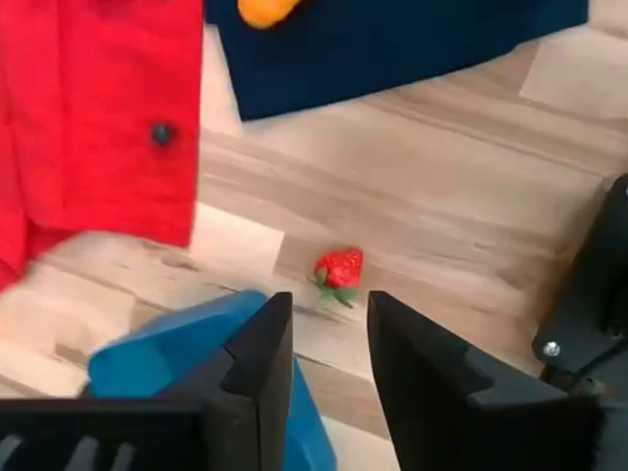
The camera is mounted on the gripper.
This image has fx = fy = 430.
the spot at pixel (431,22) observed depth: 260mm.
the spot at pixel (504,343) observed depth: 304mm.
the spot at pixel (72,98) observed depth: 292mm.
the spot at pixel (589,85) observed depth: 259mm.
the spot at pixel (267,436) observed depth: 68mm.
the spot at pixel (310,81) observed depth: 278mm.
